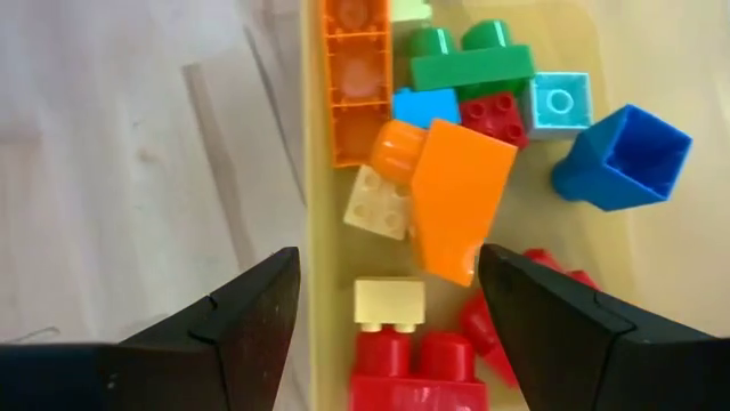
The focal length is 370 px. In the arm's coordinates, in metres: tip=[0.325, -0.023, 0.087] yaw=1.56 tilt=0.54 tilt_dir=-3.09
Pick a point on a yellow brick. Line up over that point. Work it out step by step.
Yellow brick: at (389, 296)
Going straight down, the gripper lands at: (388, 270)
Error right in the image ≈ -0.001 m
Error up in the image ≈ -0.012 m
Image right, in the arm's axes = (cos(yaw), sin(yaw)) = (cos(1.56), sin(1.56)) = (0.011, 1.000)
Image up, in the arm's axes = (-sin(yaw), cos(yaw)) = (-1.000, 0.011)
Move = error right · image right + error up · image up = -0.001 · (0.011, 1.000) + (-0.012) · (-1.000, 0.011) = (0.012, -0.001) m
New position = tip + move = (0.325, -0.023) + (0.012, -0.001) = (0.337, -0.024) m
Length of the move = √(0.012² + (-0.001)²) = 0.012 m
Already lined up (within 0.02 m)? 0.012 < 0.02, so yes
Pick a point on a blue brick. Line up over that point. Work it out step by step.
Blue brick: at (627, 143)
Going straight down, the gripper lands at: (388, 270)
Error right in the image ≈ 0.107 m
Error up in the image ≈ 0.057 m
Image right, in the arm's axes = (cos(yaw), sin(yaw)) = (cos(1.56), sin(1.56)) = (0.011, 1.000)
Image up, in the arm's axes = (-sin(yaw), cos(yaw)) = (-1.000, 0.011)
Move = error right · image right + error up · image up = 0.107 · (0.011, 1.000) + 0.057 · (-1.000, 0.011) = (-0.056, 0.108) m
New position = tip + move = (0.325, -0.023) + (-0.056, 0.108) = (0.269, 0.085) m
Length of the move = √((-0.056)² + 0.108²) = 0.122 m
Already lined up (within 0.02 m)? 0.122 ≥ 0.02, so no
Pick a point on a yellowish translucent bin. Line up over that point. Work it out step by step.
Yellowish translucent bin: at (650, 46)
Going straight down, the gripper lands at: (388, 270)
Error right in the image ≈ 0.163 m
Error up in the image ≈ 0.137 m
Image right, in the arm's axes = (cos(yaw), sin(yaw)) = (cos(1.56), sin(1.56)) = (0.011, 1.000)
Image up, in the arm's axes = (-sin(yaw), cos(yaw)) = (-1.000, 0.011)
Move = error right · image right + error up · image up = 0.163 · (0.011, 1.000) + 0.137 · (-1.000, 0.011) = (-0.135, 0.165) m
New position = tip + move = (0.325, -0.023) + (-0.135, 0.165) = (0.190, 0.142) m
Length of the move = √((-0.135)² + 0.165²) = 0.213 m
Already lined up (within 0.02 m)? 0.213 ≥ 0.02, so no
